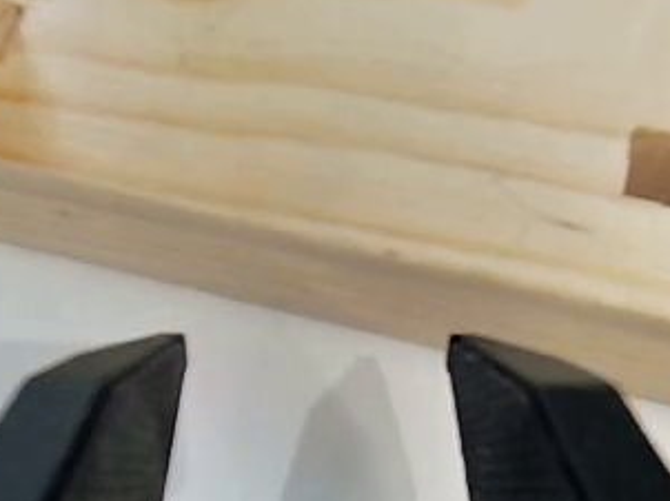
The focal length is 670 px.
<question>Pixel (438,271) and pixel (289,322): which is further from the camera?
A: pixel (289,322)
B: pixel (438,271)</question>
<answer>A</answer>
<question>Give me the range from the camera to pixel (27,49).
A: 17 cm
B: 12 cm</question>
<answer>B</answer>
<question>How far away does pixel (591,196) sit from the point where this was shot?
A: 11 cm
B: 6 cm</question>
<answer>A</answer>
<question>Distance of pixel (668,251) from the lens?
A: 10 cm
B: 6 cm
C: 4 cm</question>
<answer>A</answer>
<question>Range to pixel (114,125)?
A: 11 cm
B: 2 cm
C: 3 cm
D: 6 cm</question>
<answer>A</answer>
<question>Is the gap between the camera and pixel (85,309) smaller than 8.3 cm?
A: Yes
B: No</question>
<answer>B</answer>
